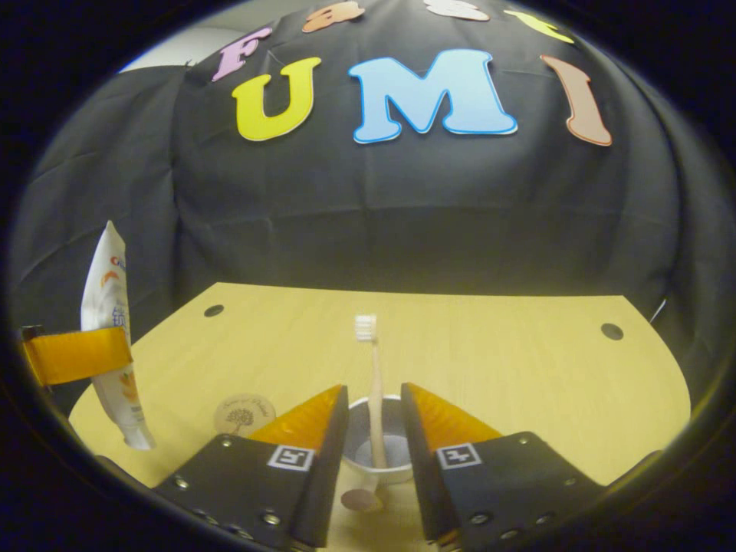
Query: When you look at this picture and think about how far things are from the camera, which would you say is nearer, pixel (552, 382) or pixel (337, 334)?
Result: Pixel (552, 382)
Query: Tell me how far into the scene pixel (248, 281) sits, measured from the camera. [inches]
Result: ~30.7 inches
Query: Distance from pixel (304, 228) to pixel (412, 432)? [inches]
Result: ~24.2 inches
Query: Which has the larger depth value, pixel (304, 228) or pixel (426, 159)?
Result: Pixel (304, 228)
